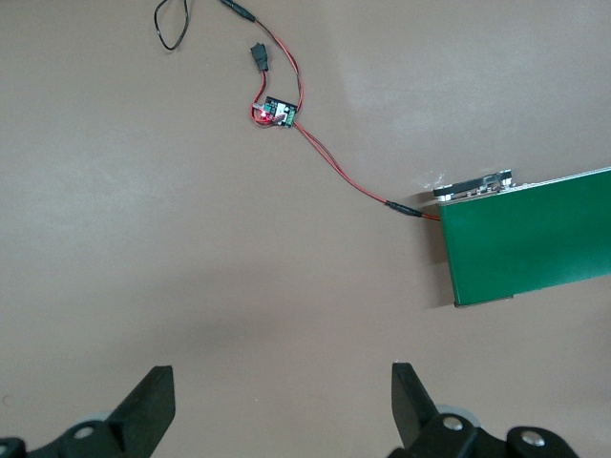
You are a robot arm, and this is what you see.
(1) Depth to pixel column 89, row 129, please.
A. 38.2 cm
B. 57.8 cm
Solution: B
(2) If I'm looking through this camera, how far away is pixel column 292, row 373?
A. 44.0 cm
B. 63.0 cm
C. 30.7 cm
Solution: B
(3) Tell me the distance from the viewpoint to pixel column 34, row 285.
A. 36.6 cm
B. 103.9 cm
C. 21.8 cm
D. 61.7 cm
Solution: D
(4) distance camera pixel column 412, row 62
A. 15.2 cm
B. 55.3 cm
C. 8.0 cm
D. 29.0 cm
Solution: B
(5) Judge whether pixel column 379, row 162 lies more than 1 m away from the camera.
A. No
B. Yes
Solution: A
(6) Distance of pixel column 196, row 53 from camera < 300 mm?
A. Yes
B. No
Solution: B
